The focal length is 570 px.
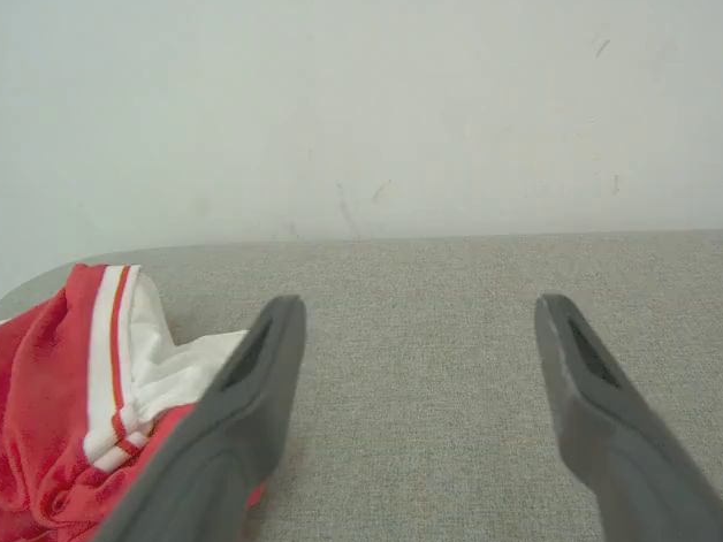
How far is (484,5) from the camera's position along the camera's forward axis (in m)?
0.429

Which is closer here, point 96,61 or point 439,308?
point 439,308

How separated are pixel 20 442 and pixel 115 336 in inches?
2.95

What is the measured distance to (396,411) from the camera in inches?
11.61

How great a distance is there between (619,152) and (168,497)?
51.2 centimetres

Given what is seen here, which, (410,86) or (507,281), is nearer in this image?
(507,281)

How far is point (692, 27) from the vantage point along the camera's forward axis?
1.362 feet

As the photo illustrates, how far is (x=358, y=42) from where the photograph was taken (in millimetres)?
463

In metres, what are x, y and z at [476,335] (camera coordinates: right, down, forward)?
(0.067, 0.039, 0.335)

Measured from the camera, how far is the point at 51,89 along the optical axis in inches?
20.55

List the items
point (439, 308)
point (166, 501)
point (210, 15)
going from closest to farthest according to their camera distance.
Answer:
point (166, 501) → point (439, 308) → point (210, 15)

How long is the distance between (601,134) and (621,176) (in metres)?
0.051

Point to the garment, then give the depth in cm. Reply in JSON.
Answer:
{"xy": [18, 417], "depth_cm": 24.8}

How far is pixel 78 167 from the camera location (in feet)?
1.871

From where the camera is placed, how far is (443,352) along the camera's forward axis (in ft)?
1.068

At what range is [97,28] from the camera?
1.584ft

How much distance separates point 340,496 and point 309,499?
1.4cm

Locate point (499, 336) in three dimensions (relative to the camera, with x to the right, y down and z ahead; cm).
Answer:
(8.0, 3.9, 33.0)
